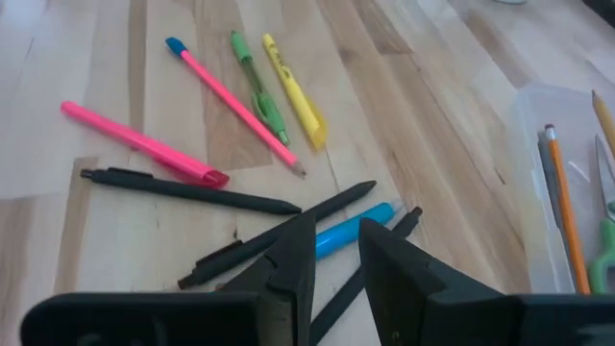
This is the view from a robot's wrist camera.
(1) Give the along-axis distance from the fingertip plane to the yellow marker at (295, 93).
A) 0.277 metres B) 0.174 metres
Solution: B) 0.174 metres
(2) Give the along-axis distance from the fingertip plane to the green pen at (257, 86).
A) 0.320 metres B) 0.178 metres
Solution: B) 0.178 metres
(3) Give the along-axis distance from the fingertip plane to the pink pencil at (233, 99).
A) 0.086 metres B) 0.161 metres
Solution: B) 0.161 metres
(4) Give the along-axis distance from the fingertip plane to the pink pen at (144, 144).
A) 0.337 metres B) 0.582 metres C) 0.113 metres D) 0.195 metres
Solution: C) 0.113 metres
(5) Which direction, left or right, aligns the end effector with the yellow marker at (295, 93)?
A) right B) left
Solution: B) left
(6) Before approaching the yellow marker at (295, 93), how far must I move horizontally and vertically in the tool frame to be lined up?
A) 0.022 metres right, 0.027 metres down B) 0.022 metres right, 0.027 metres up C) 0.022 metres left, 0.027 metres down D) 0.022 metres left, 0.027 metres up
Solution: D) 0.022 metres left, 0.027 metres up
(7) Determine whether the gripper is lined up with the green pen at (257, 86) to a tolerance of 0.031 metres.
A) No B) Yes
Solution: A) No
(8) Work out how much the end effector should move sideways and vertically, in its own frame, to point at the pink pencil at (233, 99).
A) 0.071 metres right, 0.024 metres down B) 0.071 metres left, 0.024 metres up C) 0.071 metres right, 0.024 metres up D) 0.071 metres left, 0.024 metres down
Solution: B) 0.071 metres left, 0.024 metres up
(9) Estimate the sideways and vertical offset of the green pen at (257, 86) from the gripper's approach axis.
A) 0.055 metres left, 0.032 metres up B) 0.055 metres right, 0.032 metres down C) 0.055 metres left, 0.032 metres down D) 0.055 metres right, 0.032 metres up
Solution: A) 0.055 metres left, 0.032 metres up
